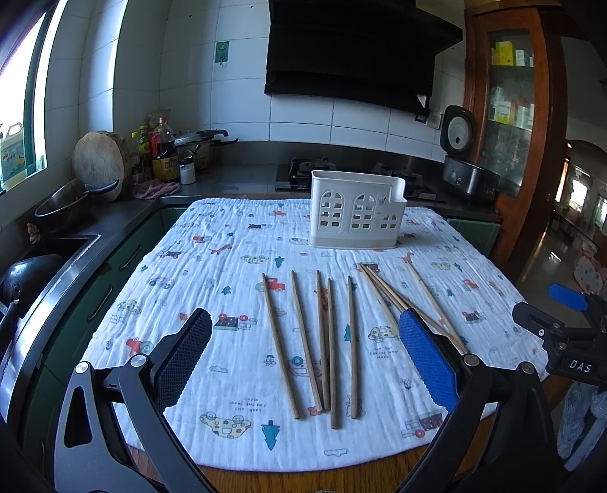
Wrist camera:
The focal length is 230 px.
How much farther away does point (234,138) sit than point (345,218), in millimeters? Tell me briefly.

The range offset of point (234,138) beyond point (345,218) is 695 mm.

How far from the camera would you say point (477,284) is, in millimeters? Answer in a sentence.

From the look of it, point (477,284) is 382 mm from the camera.

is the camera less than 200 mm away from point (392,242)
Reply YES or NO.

NO

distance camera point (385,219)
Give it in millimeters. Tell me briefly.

The scene depth at point (385,219) is 450 mm.

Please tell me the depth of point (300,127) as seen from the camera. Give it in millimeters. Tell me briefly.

Point (300,127) sits 1142 mm from the camera.

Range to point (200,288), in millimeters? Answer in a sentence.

The distance between the camera and point (200,288) comes out to 339 mm.

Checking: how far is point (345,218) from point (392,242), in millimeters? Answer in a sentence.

In the real scene, point (345,218) and point (392,242) are separated by 127 mm, point to point.

